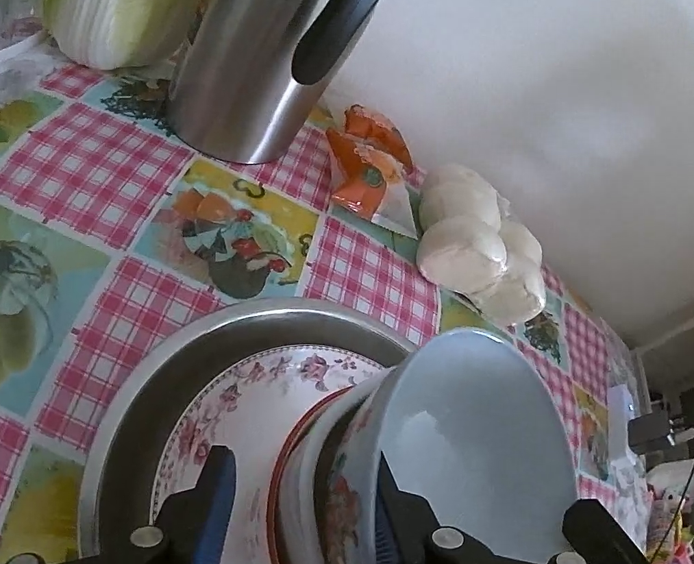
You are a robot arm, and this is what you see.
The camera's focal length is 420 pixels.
Which of point (x=457, y=9) and point (x=31, y=549) is at the greater distance from the camera?
point (x=457, y=9)
ok so point (x=507, y=521) and point (x=529, y=117), which one is further away from the camera in this shot
point (x=529, y=117)
Tell me how far into the scene point (x=84, y=73) sits, measured from the camera. Roughly is fine. Write numbers in words.
thirty-one centimetres
Would point (x=231, y=110) be more than 70 centimetres from the camera in this shot? Yes or no?
no
How far apart are point (x=79, y=264) and point (x=31, y=549) in real space, point to point? Roughly is fine. Write numbers in words.
seventeen centimetres
